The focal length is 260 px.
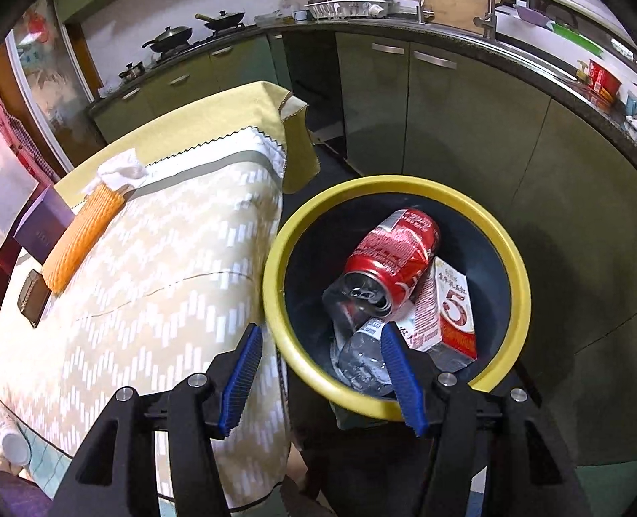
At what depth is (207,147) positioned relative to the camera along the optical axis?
0.867ft

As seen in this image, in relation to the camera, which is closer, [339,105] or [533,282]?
[533,282]

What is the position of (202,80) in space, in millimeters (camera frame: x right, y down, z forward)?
(-732, -1146, 1249)

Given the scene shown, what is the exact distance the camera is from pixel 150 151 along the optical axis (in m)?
0.296

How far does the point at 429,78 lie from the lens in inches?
19.84

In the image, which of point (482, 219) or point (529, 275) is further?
point (529, 275)

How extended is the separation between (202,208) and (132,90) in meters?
1.699

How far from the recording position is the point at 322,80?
1002 mm

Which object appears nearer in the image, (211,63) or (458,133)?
(458,133)

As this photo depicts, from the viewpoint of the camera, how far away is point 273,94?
1.120ft

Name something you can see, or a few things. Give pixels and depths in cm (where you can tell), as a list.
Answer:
- red-and-white carton (450, 313): 21.2 cm
- crushed clear bottle (362, 359)
- white tissue (120, 170): 23.3 cm
- white bottle (11, 442)
- yellow-rimmed bin (518, 279): 17.6 cm
- red soda can (392, 258): 22.4 cm

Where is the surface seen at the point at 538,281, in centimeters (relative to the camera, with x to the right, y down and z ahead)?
(54.6, 5.2, 47.2)

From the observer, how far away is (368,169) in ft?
3.577

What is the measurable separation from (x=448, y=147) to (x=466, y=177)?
0.096 meters

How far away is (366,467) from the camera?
1.856 ft

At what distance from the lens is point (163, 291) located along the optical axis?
15.7cm

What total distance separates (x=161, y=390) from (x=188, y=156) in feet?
0.825

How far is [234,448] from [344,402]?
0.073m
